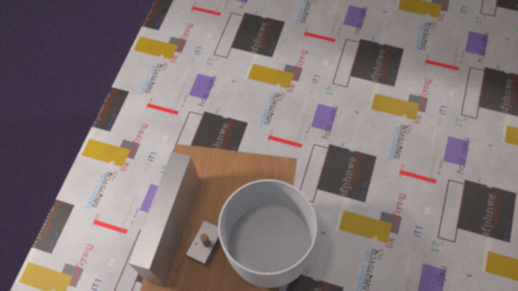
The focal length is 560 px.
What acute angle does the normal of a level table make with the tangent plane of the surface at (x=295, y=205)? 2 deg
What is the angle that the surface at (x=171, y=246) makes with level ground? 90 deg
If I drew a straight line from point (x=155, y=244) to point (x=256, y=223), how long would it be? 19.9 cm
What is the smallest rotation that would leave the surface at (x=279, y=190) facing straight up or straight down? 89 deg
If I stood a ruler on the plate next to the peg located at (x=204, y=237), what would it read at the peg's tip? 3.7 cm
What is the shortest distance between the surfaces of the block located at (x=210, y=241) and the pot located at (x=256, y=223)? 0.8 cm
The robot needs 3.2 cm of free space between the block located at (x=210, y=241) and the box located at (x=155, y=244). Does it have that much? no
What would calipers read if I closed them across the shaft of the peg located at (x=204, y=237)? 1.3 cm
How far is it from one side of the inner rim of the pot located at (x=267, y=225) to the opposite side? 14.7 cm
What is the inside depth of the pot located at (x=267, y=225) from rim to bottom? 10.6 cm
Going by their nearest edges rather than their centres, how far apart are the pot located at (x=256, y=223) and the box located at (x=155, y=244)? 7.4 cm
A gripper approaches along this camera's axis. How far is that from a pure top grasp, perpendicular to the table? 26 deg
